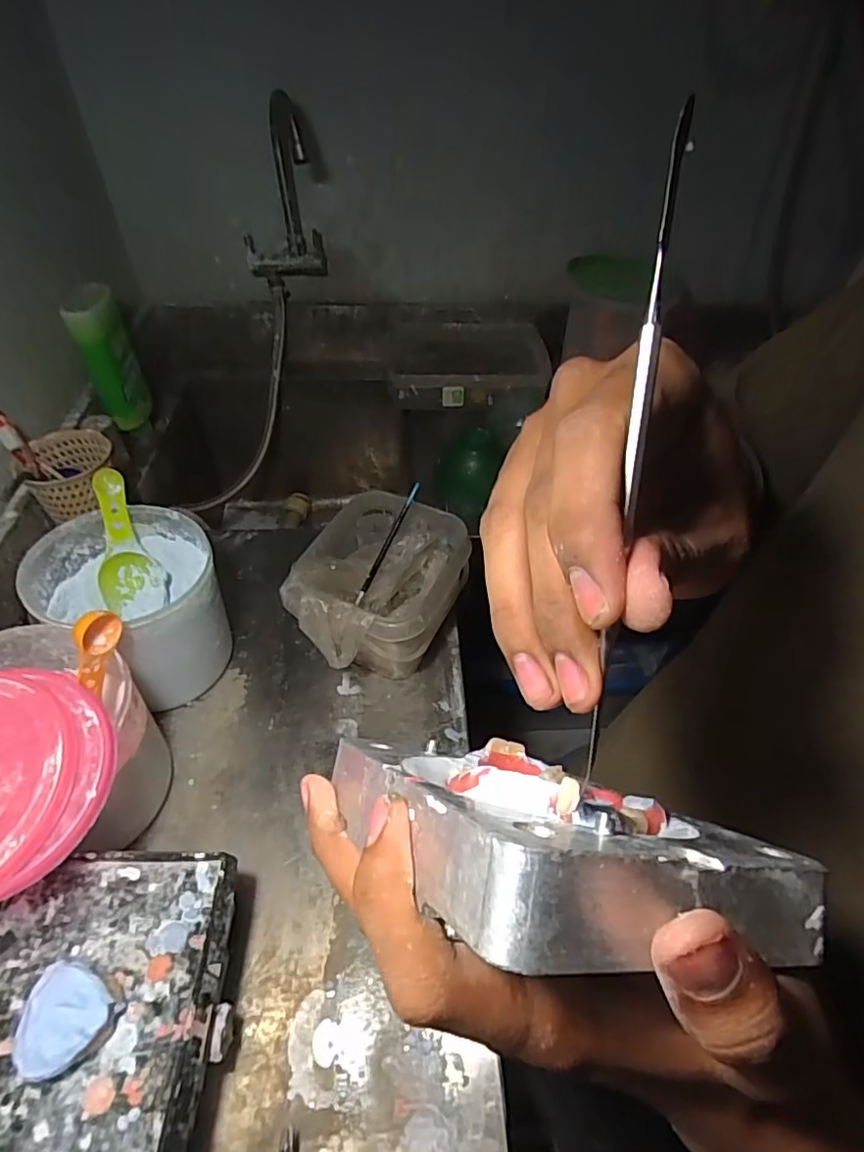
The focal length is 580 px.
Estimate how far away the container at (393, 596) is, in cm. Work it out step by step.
Endpoints: (426, 504), (331, 667)
True size ≈ 21.0 cm
Size in the image = √((426 - 331)² + (667 - 504)²) = 189 px
Distance from the camera = focal length · true size / size in the image = 580 · 21.0 / 189 = 64.4 cm
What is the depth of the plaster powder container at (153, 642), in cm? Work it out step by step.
Endpoints: (20, 602), (224, 604)
True size ≈ 21.0 cm
Size in the image = √((224 - 20)² + (604 - 602)²) = 204 px
Distance from the camera = focal length · true size / size in the image = 580 · 21.0 / 204 = 59.7 cm
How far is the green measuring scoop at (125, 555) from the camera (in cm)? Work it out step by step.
Endpoints: (95, 473), (157, 611)
True size ≈ 15.6 cm
Size in the image = √((157 - 95)² + (611 - 473)²) = 151 px
Distance from the camera = focal length · true size / size in the image = 580 · 15.6 / 151 = 59.9 cm
